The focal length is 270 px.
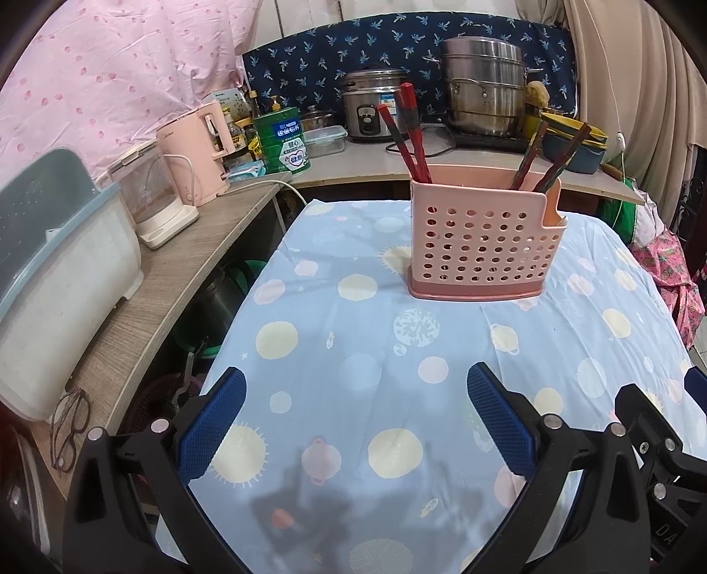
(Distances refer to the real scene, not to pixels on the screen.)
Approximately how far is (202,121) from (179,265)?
15.28 inches

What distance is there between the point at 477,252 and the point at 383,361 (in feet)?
0.49

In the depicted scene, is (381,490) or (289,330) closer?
(381,490)

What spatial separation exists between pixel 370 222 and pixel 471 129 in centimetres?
53.8

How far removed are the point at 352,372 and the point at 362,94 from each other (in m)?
0.82

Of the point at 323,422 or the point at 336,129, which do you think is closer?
the point at 323,422

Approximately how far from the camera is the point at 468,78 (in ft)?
1.80

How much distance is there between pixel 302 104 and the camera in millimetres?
1017

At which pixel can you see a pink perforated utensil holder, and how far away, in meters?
(482, 243), 0.257 meters

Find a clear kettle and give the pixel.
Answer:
(155, 194)

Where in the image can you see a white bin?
[58, 283]

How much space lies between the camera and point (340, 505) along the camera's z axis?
0.17m

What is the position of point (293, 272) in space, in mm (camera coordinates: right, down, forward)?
(-87, -20, 383)

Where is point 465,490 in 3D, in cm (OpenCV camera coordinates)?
(9.0, 16.7, 16.1)

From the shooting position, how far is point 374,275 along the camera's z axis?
0.36 metres

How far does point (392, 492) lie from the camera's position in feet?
0.57

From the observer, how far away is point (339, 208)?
517 mm

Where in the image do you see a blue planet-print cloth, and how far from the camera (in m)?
(354, 345), 0.285 m

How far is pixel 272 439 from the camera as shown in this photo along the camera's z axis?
216 mm

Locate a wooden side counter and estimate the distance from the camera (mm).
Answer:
(168,283), 355 mm

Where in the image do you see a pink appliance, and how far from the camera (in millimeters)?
(203,150), 529 millimeters

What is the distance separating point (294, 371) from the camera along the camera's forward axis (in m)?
0.27

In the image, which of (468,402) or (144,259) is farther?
(144,259)
